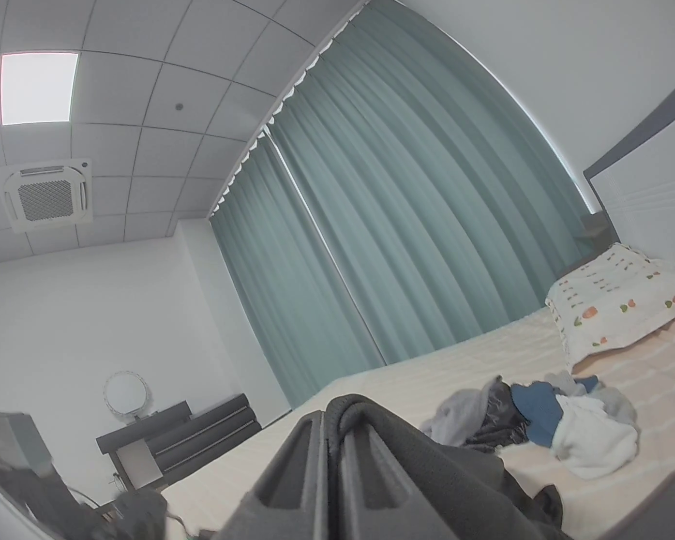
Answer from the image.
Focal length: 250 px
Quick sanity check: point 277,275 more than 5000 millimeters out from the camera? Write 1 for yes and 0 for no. 0
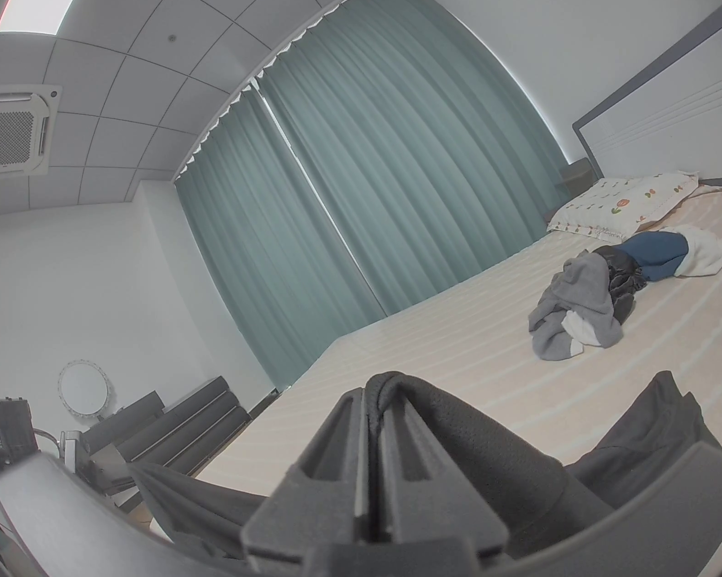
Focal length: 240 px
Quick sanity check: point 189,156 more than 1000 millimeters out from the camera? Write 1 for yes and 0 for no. 1
